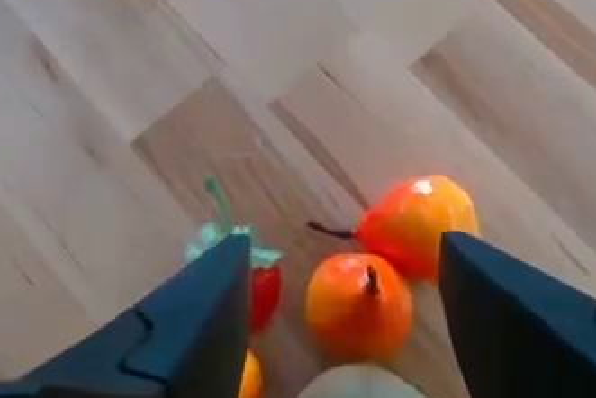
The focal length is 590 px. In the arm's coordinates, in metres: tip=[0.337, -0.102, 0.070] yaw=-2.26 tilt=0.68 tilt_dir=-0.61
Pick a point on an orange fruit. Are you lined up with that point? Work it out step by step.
Orange fruit: at (357, 299)
Where the gripper would land if it went straight down: (351, 278)
Offset right in the picture ≈ 0.001 m
Offset up in the picture ≈ -0.006 m
Picture right, in the arm's axes = (cos(yaw), sin(yaw)) = (cos(-2.26), sin(-2.26)) = (-0.636, -0.772)
Picture up, in the arm's axes = (-sin(yaw), cos(yaw)) = (0.772, -0.636)
Move = offset right × picture right + offset up × picture up = 0.001 × (-0.636, -0.772) + (-0.006) × (0.772, -0.636) = (-0.005, 0.003) m
Target = tip + move = (0.337, -0.102) + (-0.005, 0.003) = (0.332, -0.099) m
Distance to move = √((-0.005)² + 0.003²) = 0.006 m
Lined up (within 0.02 m)? 0.006 < 0.02, so yes
